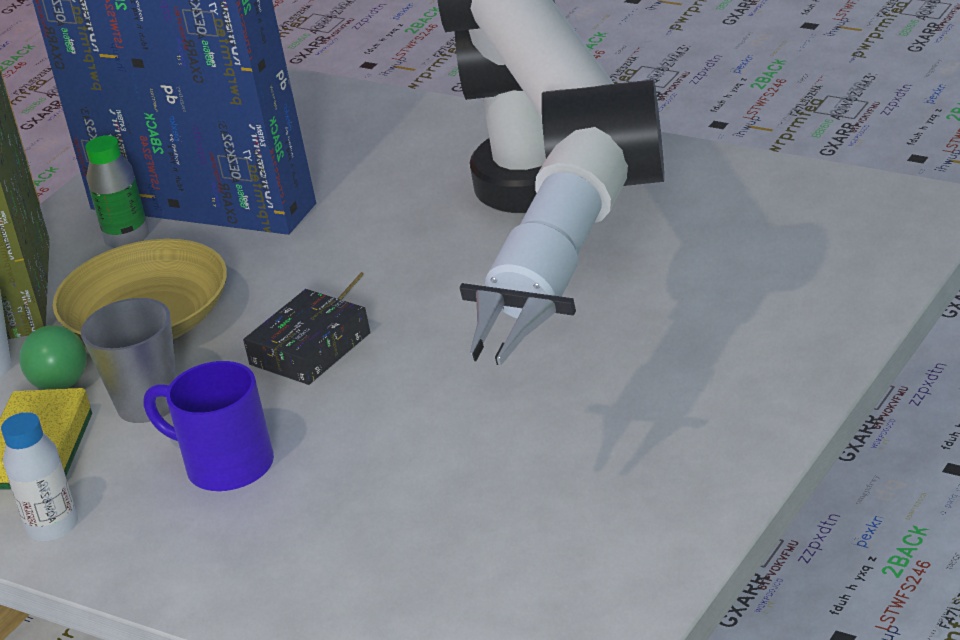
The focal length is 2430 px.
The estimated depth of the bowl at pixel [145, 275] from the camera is 219 cm.
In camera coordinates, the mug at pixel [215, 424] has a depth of 190 cm.
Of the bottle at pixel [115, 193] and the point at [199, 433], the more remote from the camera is the bottle at pixel [115, 193].
